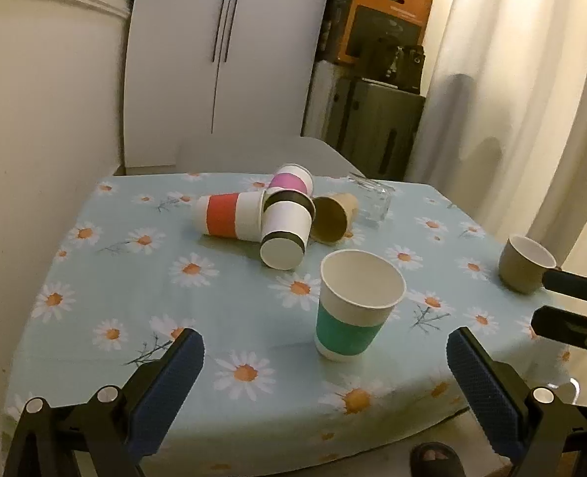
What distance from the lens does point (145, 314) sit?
28.8 cm

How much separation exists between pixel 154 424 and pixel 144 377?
0.015 m

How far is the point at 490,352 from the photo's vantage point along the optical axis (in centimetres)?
29.1

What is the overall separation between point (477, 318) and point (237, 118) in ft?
4.957

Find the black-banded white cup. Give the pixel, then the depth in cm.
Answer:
(285, 232), 35.7 cm

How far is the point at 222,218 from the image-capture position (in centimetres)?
38.7

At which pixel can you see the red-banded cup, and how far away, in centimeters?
(230,222), 38.7 centimeters

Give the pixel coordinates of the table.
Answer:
(79,311)

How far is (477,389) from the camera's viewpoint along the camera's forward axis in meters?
0.077

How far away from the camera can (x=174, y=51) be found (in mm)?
1235

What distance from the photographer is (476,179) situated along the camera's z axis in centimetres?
102.8

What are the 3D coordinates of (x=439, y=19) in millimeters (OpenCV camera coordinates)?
(648, -1048, 1042)

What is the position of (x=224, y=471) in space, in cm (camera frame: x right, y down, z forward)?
(-7.4, 22.2, 22.7)

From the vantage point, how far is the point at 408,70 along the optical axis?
1139 millimetres

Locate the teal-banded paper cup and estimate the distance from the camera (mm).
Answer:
(357, 306), 219 mm

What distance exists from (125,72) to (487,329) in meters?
1.780

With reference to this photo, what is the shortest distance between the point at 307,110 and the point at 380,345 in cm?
155.2

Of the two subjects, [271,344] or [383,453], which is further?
[383,453]

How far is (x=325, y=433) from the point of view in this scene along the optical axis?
23.8 centimetres

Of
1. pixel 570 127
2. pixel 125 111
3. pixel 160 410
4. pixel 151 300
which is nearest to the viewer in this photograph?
pixel 160 410

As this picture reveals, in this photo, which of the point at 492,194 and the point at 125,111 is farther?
the point at 125,111
